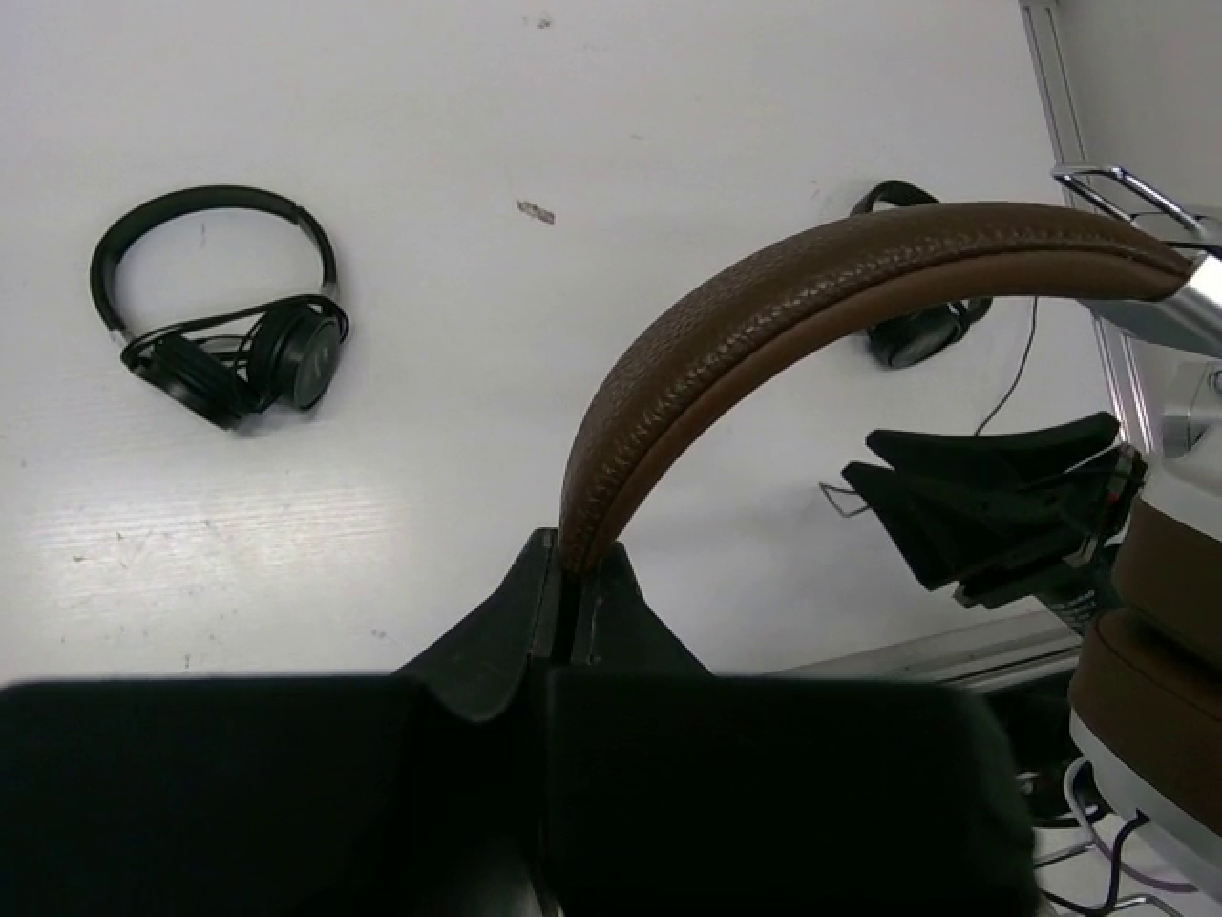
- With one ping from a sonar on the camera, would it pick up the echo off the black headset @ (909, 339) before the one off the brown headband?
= no
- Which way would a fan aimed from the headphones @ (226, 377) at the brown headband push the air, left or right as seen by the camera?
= right
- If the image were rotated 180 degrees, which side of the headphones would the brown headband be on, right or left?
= left
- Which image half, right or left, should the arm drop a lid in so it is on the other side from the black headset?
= left
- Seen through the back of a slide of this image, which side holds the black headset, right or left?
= left
